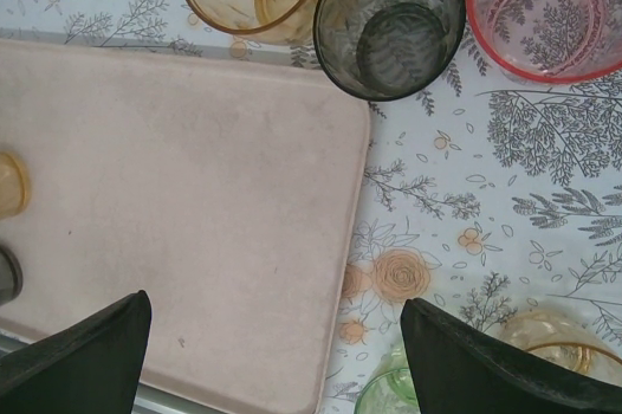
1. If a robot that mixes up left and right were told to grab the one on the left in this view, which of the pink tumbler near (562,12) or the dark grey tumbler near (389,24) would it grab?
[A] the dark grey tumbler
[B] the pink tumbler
B
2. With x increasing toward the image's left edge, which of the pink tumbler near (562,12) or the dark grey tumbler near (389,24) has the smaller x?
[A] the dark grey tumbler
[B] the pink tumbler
B
